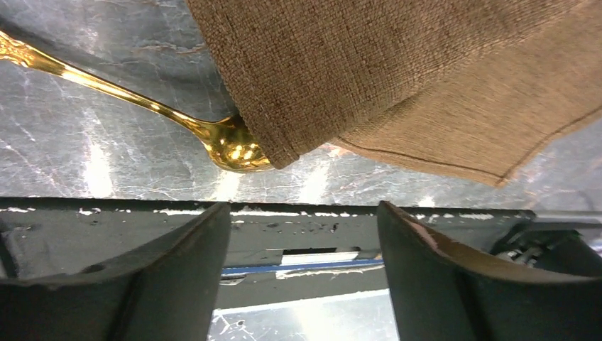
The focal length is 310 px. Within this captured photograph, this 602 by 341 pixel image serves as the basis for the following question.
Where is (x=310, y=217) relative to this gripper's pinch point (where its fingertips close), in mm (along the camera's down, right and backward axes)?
(12, 5, -60)

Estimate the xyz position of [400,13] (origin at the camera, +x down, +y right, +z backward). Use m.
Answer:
(-0.044, 0.027, -0.086)

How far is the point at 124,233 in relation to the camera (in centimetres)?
16.8

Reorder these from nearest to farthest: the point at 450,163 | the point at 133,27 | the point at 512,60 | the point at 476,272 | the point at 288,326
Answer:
the point at 476,272, the point at 133,27, the point at 512,60, the point at 450,163, the point at 288,326

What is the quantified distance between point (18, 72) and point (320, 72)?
4.18 inches

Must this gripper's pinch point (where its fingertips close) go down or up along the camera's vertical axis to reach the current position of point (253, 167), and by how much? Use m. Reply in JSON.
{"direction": "up", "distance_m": 0.021}

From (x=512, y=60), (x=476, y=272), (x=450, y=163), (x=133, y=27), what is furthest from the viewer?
(x=450, y=163)

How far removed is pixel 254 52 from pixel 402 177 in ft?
0.51

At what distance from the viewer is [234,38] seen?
0.279ft

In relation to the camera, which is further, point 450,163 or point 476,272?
point 450,163

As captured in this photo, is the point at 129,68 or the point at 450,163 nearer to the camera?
the point at 129,68

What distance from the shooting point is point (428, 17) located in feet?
0.28

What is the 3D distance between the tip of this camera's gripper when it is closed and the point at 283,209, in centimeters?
5.0

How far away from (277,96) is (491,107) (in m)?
0.16

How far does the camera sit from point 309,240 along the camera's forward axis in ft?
0.75

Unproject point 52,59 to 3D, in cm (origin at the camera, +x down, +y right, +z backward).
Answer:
(-3.8, -8.5, -10.2)

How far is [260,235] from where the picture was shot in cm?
20.7

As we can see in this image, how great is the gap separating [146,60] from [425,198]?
20.6cm

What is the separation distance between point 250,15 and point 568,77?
0.21 m

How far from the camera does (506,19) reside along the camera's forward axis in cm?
8.9

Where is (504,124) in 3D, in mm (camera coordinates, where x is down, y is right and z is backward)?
(-32, 134, -206)

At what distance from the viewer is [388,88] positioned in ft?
0.31

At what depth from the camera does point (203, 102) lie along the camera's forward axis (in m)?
0.13

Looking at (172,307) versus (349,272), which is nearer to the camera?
(172,307)

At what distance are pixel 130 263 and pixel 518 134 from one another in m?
0.25

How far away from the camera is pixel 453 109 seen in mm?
181

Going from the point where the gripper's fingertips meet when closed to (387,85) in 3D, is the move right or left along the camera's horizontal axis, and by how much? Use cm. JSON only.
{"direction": "right", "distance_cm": 2.7}
